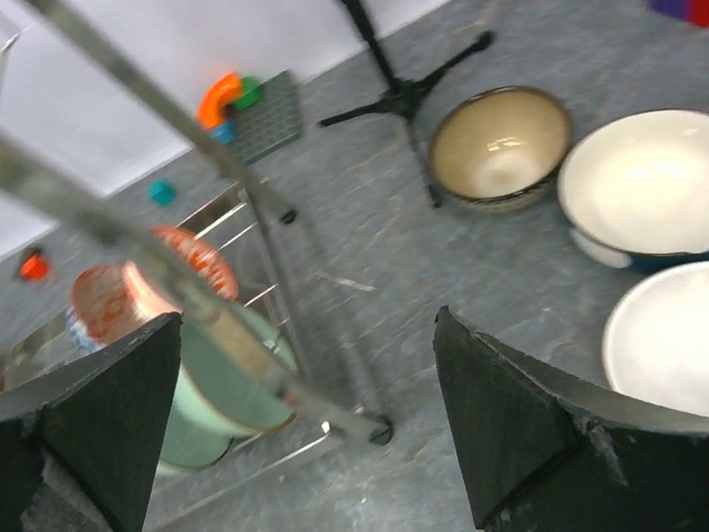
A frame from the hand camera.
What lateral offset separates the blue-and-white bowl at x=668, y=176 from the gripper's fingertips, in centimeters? 26.0 right
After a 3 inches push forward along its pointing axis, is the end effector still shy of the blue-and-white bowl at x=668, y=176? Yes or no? Yes
